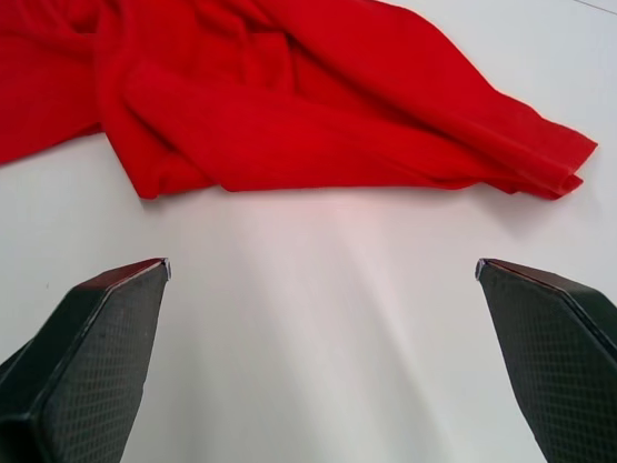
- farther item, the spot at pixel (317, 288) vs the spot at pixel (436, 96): the spot at pixel (436, 96)
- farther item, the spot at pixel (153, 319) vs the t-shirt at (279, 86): the t-shirt at (279, 86)
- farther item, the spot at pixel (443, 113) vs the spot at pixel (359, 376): the spot at pixel (443, 113)
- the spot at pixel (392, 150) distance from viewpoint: 203 millimeters
